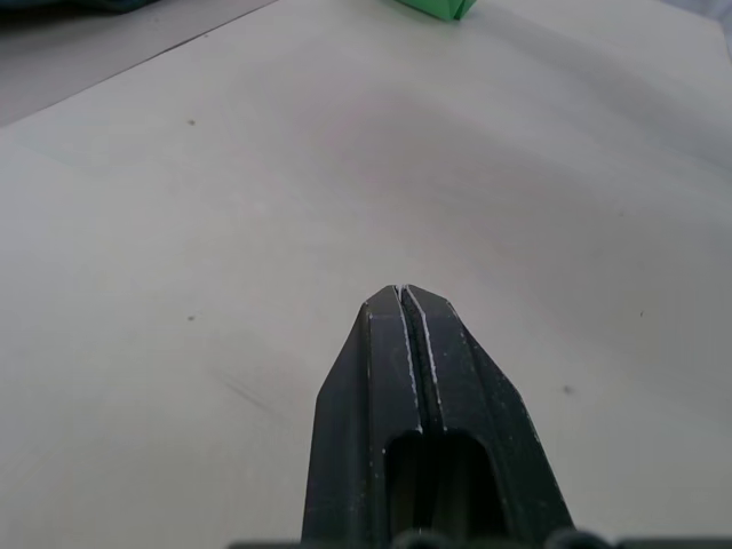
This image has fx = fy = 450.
The spot at (291, 231) or the spot at (348, 157), which one's closer? -> the spot at (291, 231)
Give me the depth of the spot at (207, 405). In mm, please. -> 146 mm
Tell me how far it is between the spot at (173, 310) and the spot at (321, 412). In mm, please. -> 123 mm
